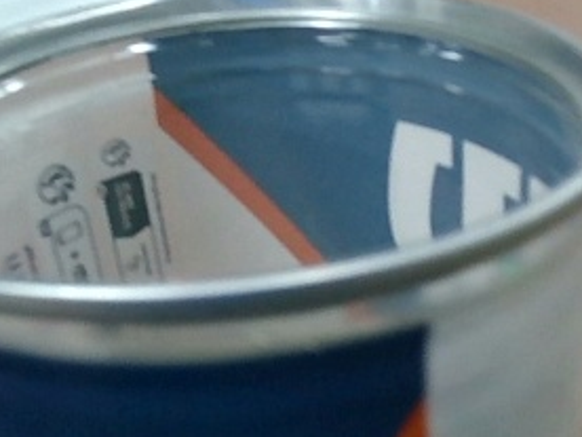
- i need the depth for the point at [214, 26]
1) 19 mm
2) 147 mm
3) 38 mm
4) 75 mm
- 2
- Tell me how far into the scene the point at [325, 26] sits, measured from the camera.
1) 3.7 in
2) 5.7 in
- 2
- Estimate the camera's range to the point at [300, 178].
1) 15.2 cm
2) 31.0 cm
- 1
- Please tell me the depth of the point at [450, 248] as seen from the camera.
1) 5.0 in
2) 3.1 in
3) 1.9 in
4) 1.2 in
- 2
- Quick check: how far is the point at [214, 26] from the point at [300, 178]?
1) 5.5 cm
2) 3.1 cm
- 2
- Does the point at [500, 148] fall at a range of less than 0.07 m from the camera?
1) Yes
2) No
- 2
